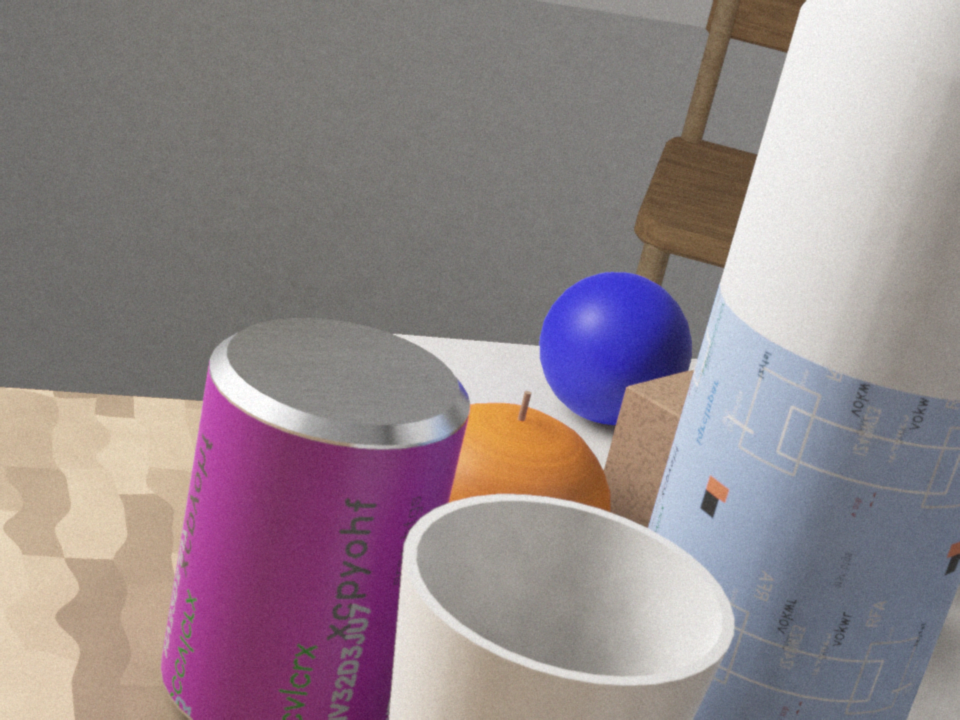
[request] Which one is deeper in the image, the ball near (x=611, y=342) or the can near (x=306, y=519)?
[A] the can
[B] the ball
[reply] B
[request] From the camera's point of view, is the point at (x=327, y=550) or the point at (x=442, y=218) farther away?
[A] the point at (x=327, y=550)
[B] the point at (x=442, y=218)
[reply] B
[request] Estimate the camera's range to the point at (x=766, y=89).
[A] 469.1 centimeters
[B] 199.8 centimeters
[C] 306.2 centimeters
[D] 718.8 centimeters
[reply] A
